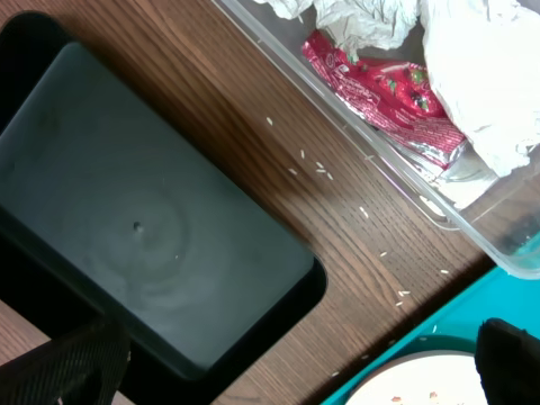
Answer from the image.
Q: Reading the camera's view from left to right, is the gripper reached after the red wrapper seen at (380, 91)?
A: no
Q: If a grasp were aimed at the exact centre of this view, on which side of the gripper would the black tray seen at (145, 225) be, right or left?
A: left
